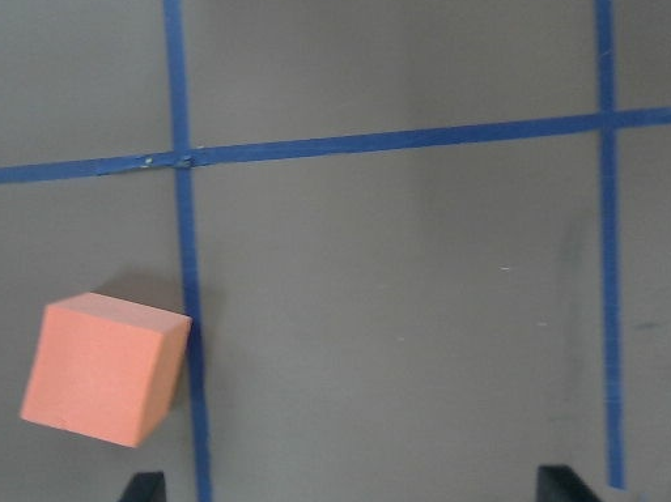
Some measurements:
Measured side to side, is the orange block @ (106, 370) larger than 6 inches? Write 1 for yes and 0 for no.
0

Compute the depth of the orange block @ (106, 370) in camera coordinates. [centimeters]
29.9

